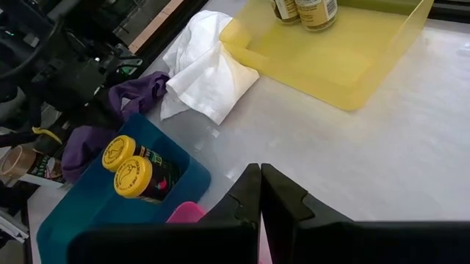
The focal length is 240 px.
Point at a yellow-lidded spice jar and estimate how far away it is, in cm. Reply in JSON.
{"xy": [145, 180], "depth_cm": 27.8}
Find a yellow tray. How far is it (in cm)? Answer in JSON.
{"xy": [335, 62], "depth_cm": 35.9}
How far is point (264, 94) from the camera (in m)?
0.394
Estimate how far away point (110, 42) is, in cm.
71.7
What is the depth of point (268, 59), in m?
0.338
